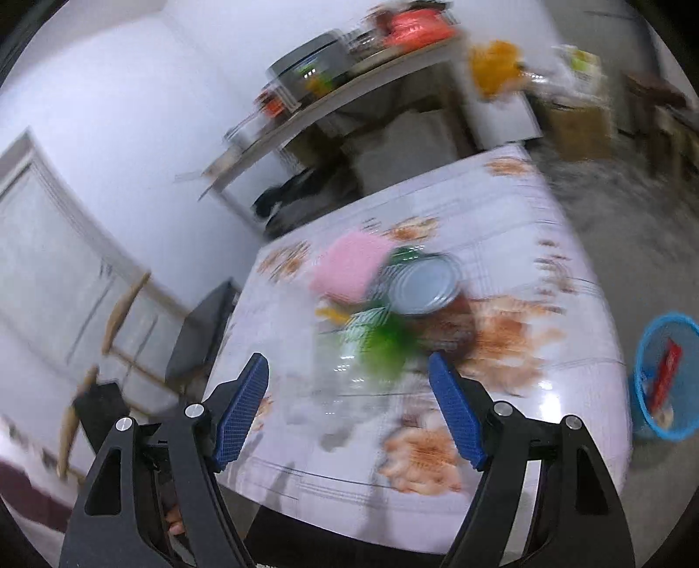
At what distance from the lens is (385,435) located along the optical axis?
9.20 inches

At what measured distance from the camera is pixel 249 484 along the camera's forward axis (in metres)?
0.267

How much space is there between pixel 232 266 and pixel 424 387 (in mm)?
1676

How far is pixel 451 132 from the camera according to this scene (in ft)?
3.632

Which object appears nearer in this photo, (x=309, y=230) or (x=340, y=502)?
(x=340, y=502)

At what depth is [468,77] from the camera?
1.069m

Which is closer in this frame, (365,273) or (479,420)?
(479,420)

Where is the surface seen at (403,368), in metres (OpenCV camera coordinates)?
(0.061, 0.085, 0.276)

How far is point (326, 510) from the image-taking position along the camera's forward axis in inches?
7.98

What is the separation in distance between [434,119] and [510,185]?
996 mm

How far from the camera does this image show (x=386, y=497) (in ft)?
0.613

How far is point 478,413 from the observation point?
6.5 cm

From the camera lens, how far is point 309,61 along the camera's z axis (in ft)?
1.945

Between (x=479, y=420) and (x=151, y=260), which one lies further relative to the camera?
(x=151, y=260)

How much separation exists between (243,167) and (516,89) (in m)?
1.497

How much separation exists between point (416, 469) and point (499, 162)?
500 mm

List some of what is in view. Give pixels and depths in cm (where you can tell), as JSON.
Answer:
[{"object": "can", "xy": [426, 284], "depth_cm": 21.1}, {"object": "cardboard box", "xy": [577, 127]}, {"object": "red packet", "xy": [666, 372]}, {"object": "bottle", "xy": [385, 341], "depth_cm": 25.6}]

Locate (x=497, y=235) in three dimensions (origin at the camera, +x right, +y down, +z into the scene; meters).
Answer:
(0.200, -0.070, 0.309)
